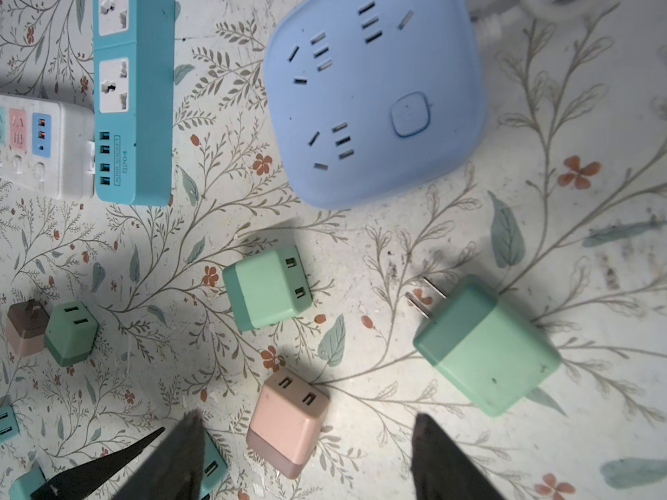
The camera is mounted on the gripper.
Looking at this image, which object is farther from the gripper's fingertips: the blue socket or the white strip at pixel (9, 136)? -> white strip
Compared with the blue socket, is the teal strip at pixel (134, 92) further right or left in the photo? -> left
Would going 93 mm forward leave the gripper's fingertips short of the teal strip at pixel (134, 92)? -> Yes
Which vertical direction in the image takes the gripper away from the teal strip at pixel (134, 92), down or up? -> down
